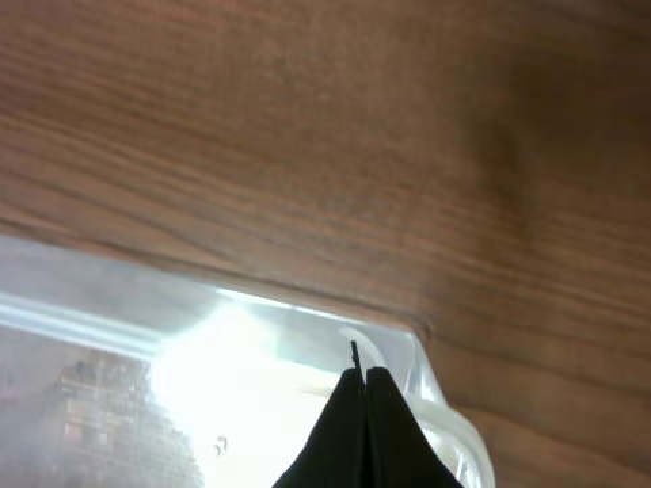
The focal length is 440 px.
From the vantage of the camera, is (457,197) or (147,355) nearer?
(457,197)

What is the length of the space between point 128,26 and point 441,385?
0.711 ft

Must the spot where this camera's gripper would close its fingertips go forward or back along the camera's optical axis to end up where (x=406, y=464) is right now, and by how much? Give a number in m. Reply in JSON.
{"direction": "back", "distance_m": 0.036}

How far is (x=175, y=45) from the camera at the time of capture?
202 millimetres

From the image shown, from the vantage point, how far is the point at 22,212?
0.22 meters

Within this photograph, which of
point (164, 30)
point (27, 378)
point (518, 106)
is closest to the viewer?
point (518, 106)

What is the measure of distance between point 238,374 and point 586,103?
0.653 feet

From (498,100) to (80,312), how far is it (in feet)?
0.72

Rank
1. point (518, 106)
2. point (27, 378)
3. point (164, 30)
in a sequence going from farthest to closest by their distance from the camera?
point (27, 378), point (164, 30), point (518, 106)

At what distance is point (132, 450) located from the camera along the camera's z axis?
22.8 cm

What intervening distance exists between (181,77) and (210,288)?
9.6cm

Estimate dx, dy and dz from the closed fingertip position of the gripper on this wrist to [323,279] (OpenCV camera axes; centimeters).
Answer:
(-0.9, -1.8, 10.9)

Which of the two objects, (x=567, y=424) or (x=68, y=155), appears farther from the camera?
(x=68, y=155)

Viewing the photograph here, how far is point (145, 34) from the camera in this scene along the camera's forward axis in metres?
0.20

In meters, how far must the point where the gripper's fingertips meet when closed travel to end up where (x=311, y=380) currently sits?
0.12

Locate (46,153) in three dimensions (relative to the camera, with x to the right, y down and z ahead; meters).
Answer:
(-0.130, -0.042, 0.217)

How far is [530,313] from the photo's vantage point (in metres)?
0.19

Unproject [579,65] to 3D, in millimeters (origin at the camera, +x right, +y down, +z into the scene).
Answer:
(107, -75, 176)

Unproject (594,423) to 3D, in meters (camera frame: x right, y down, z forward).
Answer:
(0.124, 0.083, 0.191)

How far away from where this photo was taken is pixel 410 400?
203 mm

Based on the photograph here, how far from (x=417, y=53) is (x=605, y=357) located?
0.16 metres

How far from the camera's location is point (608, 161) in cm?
17.8

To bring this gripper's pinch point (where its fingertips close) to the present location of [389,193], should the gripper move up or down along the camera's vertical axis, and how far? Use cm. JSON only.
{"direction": "up", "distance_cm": 5.7}

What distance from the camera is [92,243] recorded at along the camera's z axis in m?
0.22

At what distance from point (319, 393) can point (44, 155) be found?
0.562 feet

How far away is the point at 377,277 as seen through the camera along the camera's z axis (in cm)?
19.9

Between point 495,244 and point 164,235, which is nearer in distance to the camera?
point 495,244
